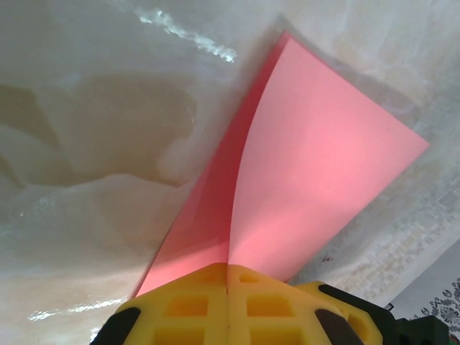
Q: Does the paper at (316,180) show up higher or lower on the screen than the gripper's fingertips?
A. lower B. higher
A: B. higher
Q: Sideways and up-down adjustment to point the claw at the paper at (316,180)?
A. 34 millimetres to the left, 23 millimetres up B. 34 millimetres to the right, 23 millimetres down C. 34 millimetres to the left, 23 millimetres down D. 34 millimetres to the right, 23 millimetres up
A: D. 34 millimetres to the right, 23 millimetres up
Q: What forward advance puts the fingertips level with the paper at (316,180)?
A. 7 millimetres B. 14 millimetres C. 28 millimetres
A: C. 28 millimetres
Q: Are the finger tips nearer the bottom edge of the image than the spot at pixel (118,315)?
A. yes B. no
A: B. no
